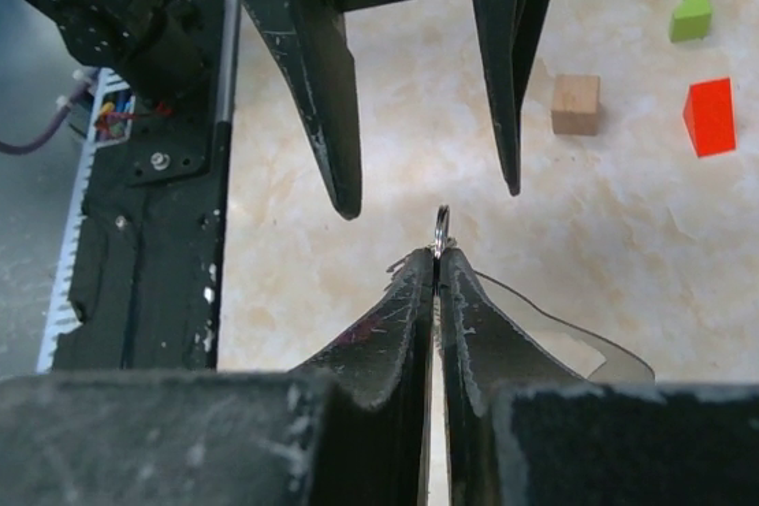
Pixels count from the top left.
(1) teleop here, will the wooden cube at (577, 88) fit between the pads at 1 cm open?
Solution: no
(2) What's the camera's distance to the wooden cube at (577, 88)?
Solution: 15.5 in
